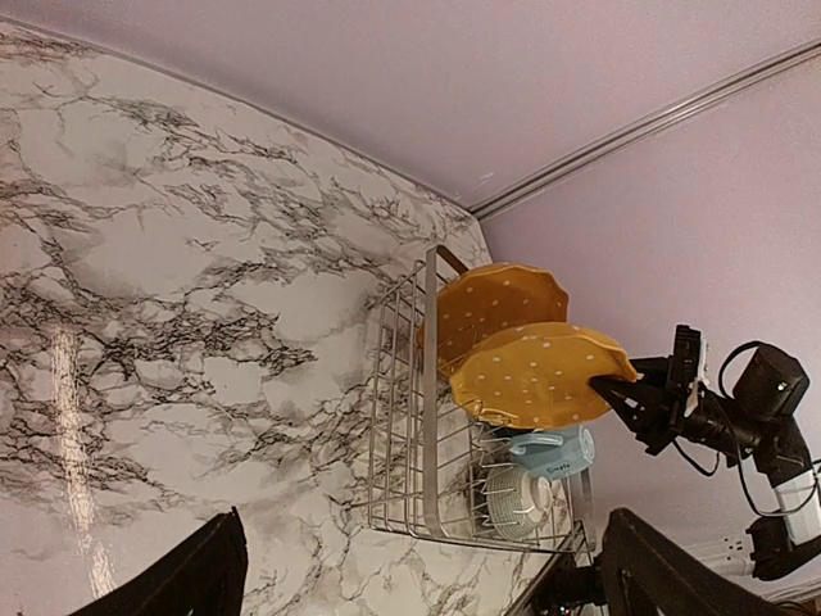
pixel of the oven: Oven not visible.
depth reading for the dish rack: 19 inches.
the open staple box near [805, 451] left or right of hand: Not visible.
